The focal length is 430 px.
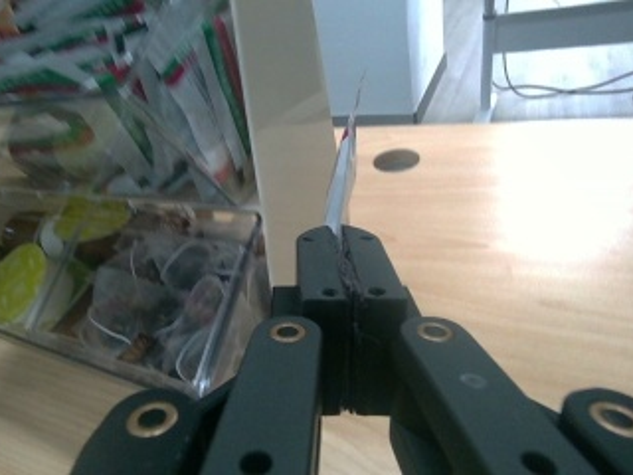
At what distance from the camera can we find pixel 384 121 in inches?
77.40

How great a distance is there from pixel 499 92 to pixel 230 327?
2.150 m

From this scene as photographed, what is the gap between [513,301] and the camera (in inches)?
11.59

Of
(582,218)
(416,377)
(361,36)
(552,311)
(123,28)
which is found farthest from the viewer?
(361,36)

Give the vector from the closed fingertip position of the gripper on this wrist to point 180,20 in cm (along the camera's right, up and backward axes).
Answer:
(-5.4, 8.6, -4.3)

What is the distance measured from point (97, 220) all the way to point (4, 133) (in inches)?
3.77

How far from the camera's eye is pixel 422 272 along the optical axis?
1.091 ft

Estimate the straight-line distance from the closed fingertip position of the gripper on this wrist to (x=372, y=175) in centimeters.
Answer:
35.6

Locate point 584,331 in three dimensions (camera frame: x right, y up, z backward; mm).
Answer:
(163, -57, -267)

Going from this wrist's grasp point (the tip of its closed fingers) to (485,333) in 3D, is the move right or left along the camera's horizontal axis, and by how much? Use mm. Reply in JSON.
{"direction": "right", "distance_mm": 104}

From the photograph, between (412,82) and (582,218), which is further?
(412,82)

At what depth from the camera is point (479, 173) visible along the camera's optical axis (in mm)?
421

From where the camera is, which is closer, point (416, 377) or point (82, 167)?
point (416, 377)

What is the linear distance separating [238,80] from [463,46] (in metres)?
2.769

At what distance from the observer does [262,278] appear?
227mm

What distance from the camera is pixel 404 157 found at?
0.473 m

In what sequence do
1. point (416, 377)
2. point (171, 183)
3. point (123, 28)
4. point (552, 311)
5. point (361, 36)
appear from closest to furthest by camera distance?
point (416, 377)
point (123, 28)
point (171, 183)
point (552, 311)
point (361, 36)

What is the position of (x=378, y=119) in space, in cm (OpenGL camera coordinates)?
(28.2, 53.7, -197.6)

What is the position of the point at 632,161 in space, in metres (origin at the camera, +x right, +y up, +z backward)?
(0.279, 0.068, -0.391)

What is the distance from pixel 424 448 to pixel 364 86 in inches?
77.84

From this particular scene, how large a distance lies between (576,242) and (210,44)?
0.966 ft

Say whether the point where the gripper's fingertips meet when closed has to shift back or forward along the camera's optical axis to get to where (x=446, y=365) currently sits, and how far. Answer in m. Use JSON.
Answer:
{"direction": "back", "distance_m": 0.051}

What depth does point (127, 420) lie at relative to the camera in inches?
2.02

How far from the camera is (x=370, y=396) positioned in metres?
0.080

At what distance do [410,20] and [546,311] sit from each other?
1.729 metres

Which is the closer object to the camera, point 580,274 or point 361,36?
point 580,274

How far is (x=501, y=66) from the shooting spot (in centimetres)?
217.1
